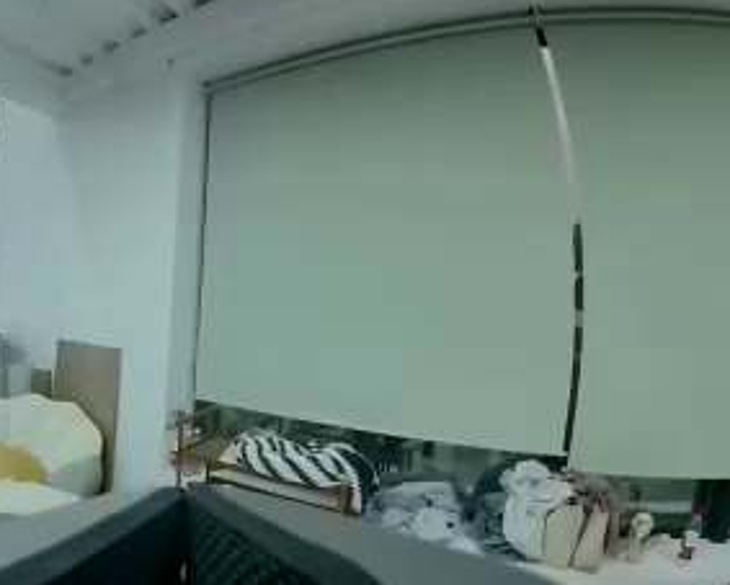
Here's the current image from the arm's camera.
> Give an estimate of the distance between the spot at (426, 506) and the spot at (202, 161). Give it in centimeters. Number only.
204.4
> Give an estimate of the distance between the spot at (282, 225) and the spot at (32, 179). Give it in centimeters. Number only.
208.0
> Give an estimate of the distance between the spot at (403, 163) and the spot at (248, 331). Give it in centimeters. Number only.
107.0
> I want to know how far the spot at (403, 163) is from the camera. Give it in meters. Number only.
1.798
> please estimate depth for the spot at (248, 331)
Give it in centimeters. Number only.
188.7
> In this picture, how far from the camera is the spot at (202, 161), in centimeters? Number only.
200.4
